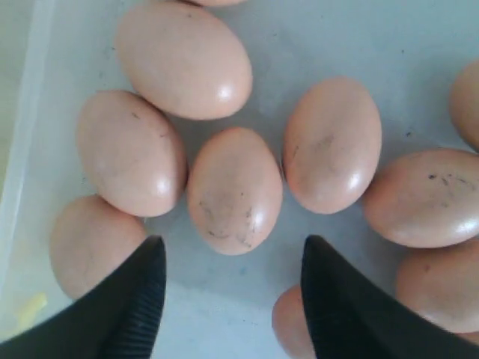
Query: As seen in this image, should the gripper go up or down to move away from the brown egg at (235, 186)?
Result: down
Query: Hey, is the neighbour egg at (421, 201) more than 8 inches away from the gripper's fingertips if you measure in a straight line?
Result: No.
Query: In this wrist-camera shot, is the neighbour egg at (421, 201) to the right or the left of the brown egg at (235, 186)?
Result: right
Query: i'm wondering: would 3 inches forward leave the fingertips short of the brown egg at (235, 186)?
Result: No.
